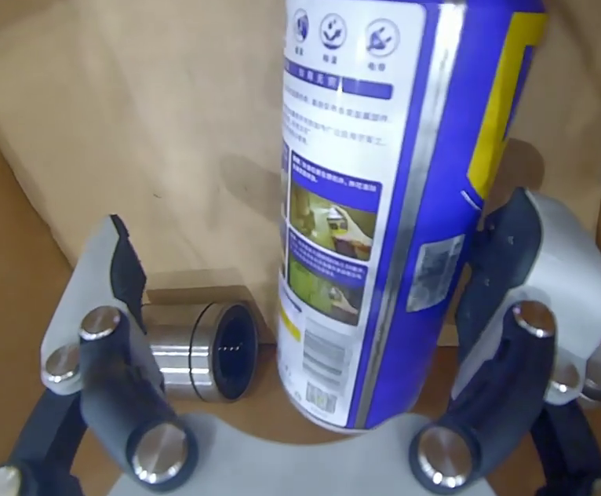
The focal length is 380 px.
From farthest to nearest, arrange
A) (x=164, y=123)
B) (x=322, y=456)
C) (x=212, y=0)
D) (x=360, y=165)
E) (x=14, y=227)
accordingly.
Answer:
(x=14, y=227) → (x=164, y=123) → (x=212, y=0) → (x=360, y=165) → (x=322, y=456)

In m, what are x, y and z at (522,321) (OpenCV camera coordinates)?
(0.043, 0.015, 0.073)

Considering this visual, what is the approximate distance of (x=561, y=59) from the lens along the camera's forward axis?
11.6 cm

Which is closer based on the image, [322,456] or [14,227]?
[322,456]

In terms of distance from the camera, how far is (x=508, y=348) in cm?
7.1

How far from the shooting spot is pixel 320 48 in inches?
2.98

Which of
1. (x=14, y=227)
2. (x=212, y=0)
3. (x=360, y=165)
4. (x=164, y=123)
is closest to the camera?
(x=360, y=165)

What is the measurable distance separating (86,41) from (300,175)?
12.6 cm

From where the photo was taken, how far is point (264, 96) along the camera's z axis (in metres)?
0.148

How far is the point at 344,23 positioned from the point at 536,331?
71mm

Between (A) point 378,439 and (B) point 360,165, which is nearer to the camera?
(A) point 378,439

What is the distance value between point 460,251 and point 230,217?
0.120 metres

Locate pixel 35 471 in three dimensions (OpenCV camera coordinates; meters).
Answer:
(-0.048, 0.041, 0.071)

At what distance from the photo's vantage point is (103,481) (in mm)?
195

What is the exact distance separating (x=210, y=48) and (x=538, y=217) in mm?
130

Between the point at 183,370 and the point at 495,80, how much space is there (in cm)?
18.6

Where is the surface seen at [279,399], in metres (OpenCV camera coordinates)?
(-0.012, 0.080, 0.207)

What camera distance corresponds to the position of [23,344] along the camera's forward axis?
22.3 centimetres

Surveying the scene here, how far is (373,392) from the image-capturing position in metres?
0.134

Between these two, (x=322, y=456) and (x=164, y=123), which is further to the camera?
(x=164, y=123)

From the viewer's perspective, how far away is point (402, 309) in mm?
112

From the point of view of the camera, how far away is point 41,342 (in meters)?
0.232

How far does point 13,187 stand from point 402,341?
22.6 centimetres
